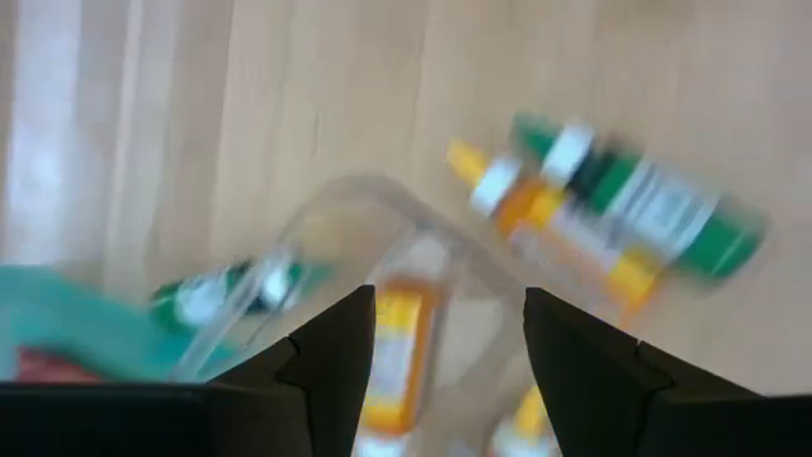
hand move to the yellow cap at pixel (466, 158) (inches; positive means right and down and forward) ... +1, -1, +5
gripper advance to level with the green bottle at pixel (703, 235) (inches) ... 3
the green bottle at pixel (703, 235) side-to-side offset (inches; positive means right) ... +5
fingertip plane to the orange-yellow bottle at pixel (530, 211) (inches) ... 4
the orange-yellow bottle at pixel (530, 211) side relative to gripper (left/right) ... right
